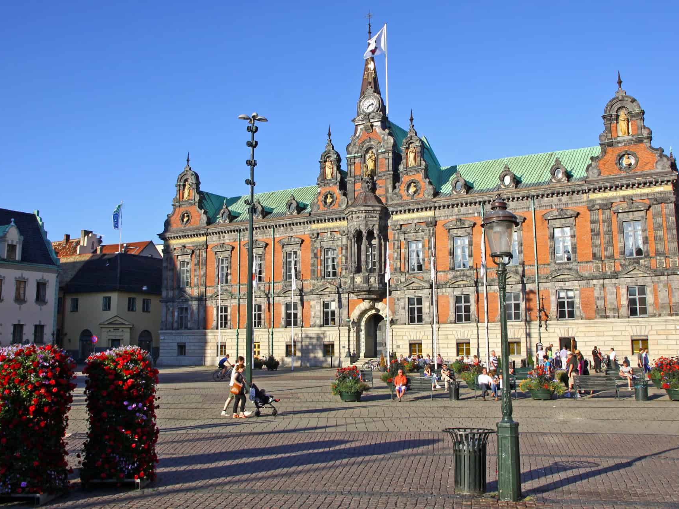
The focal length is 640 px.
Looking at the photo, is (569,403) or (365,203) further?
(365,203)

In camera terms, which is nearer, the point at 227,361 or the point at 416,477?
the point at 416,477

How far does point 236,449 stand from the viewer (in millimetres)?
15716

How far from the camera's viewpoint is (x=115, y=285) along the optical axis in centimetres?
6427

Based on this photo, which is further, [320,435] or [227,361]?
[227,361]

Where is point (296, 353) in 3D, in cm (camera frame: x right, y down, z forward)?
(-368, 847, 5479)

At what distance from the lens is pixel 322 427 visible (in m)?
19.5

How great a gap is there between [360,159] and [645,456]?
40985mm

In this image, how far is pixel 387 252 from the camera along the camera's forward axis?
4650cm

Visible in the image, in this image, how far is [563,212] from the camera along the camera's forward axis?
45.5 m

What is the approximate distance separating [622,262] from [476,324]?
10782 millimetres

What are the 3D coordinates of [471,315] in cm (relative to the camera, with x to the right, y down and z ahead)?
(976, 447, 4751)

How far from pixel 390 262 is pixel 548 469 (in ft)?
125

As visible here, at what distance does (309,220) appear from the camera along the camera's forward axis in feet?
181

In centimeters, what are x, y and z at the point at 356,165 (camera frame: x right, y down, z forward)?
(141, -736, 5332)

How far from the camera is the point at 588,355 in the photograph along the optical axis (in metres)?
43.7

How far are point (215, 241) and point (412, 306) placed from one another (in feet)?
66.7

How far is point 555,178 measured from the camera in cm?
4618

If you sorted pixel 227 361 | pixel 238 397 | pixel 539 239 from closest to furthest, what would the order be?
pixel 238 397 < pixel 227 361 < pixel 539 239

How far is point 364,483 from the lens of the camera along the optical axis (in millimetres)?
12035

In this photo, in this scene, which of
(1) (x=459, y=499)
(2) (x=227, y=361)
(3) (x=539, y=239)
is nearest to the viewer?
(1) (x=459, y=499)

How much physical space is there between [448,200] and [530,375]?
23915mm

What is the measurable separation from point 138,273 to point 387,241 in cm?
3136
